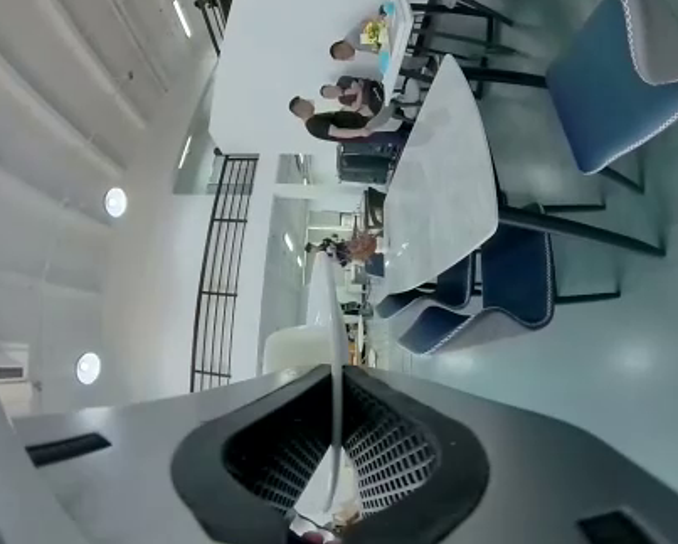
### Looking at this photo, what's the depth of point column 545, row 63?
approximately 2.7 ft

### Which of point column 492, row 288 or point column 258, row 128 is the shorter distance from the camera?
point column 492, row 288

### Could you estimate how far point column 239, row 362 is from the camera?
approximately 14.3 ft

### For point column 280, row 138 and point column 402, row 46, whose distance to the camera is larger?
point column 280, row 138

